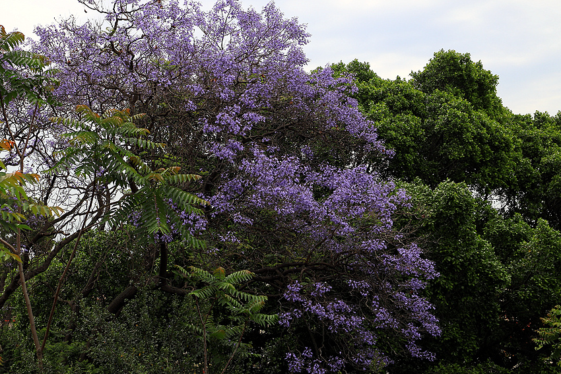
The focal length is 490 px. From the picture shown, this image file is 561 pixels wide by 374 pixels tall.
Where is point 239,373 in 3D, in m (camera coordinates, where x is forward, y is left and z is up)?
(7.37, 0.63, -2.81)

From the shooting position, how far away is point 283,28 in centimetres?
1090

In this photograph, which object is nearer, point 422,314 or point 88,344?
point 88,344

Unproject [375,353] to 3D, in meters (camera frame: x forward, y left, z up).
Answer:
(8.65, -1.62, -2.87)

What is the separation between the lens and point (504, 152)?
49.3ft

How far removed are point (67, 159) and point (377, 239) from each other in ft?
17.6

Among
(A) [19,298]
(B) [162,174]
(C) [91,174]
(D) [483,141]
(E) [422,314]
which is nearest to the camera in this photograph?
(B) [162,174]

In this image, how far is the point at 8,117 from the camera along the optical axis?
398 inches

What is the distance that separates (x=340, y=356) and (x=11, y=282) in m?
6.42

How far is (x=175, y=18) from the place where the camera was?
9.70 meters

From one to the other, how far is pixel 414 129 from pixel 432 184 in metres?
1.77

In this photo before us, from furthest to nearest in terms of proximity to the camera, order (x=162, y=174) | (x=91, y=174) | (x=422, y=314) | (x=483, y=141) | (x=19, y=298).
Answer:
1. (x=483, y=141)
2. (x=19, y=298)
3. (x=422, y=314)
4. (x=91, y=174)
5. (x=162, y=174)

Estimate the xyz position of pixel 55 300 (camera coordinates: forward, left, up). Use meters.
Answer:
(6.41, 3.02, -1.53)

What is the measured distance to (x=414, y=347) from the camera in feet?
30.9

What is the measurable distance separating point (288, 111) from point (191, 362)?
585cm

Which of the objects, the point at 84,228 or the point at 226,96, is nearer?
the point at 84,228

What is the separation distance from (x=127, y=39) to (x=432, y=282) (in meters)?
8.22

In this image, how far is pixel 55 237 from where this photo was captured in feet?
34.6

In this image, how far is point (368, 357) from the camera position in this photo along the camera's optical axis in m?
8.88

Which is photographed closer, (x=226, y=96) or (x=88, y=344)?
(x=88, y=344)

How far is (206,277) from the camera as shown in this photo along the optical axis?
6648mm

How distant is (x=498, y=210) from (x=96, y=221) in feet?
37.1

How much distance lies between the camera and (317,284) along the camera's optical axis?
8.36m
